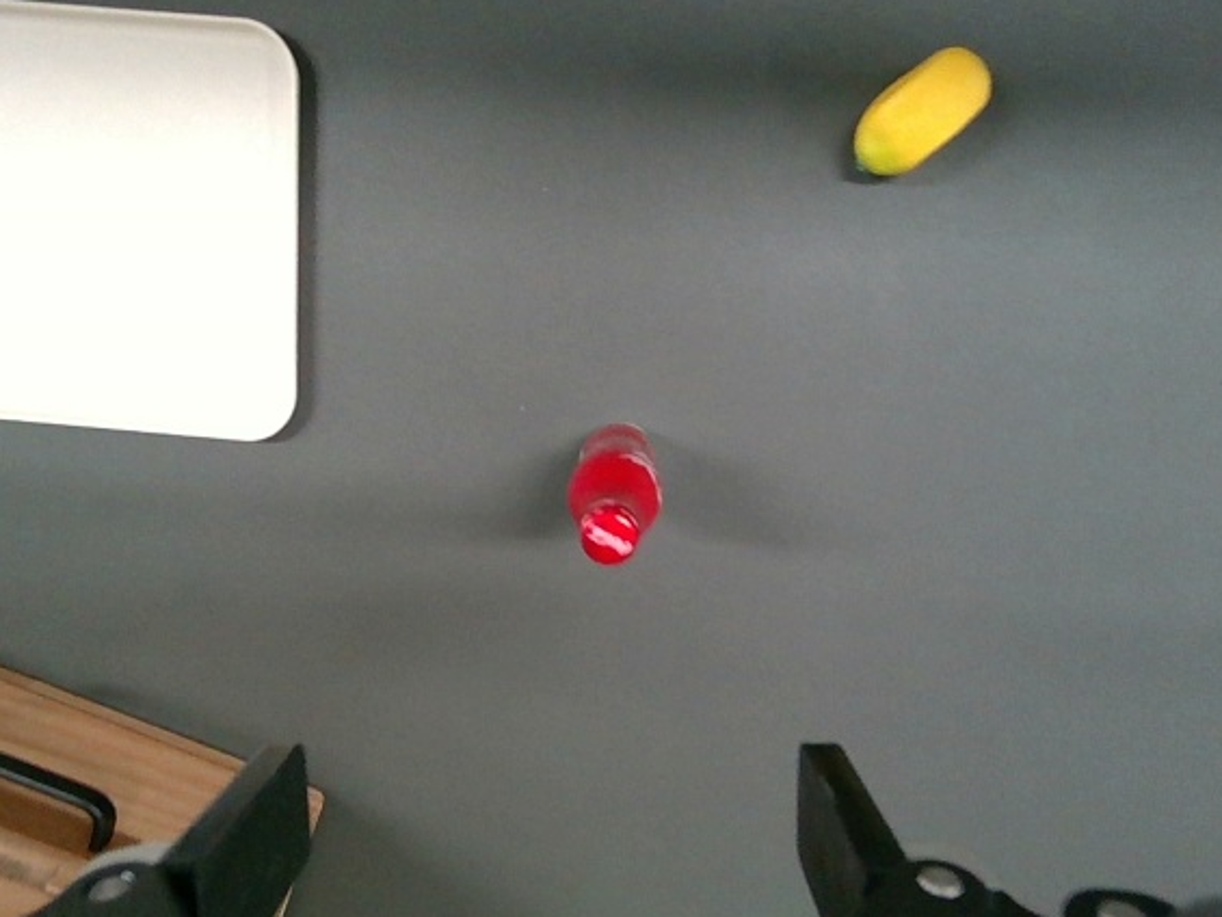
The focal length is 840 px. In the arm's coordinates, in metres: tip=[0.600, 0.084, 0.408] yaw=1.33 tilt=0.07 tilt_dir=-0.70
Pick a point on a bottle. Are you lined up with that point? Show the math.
Bottle: pixel (611, 496)
Spot straight below the gripper: (600, 456)
Error right in the image ≈ 0.007 m
Error up in the image ≈ -0.011 m
Image right, in the arm's axes = (cos(yaw), sin(yaw)) = (cos(1.33), sin(1.33)) = (0.238, 0.971)
Image up, in the arm's axes = (-sin(yaw), cos(yaw)) = (-0.971, 0.238)
Move = error right · image right + error up · image up = 0.007 · (0.238, 0.971) + (-0.011) · (-0.971, 0.238) = (0.012, 0.004) m
New position = tip + move = (0.600, 0.084) + (0.012, 0.004) = (0.612, 0.088) m
Distance to move = √(0.012² + 0.004²) = 0.013 m
Lined up (within 0.02 m)? 0.013 < 0.02, so yes
